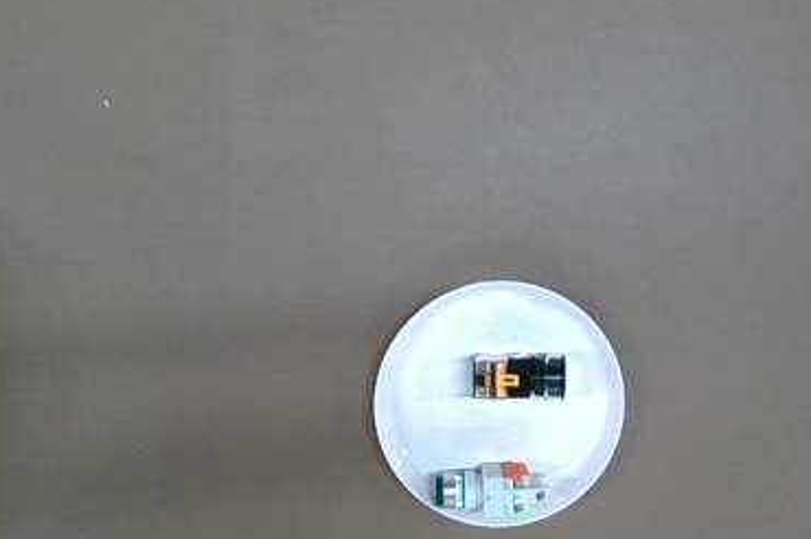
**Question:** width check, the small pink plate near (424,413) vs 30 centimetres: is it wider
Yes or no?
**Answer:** No

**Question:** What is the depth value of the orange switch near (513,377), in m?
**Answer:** 0.601 metres

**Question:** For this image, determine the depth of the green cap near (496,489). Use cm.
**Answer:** 62.1 centimetres

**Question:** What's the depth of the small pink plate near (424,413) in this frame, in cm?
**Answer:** 63.4 centimetres

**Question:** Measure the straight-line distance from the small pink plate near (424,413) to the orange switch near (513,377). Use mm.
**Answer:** 79 millimetres

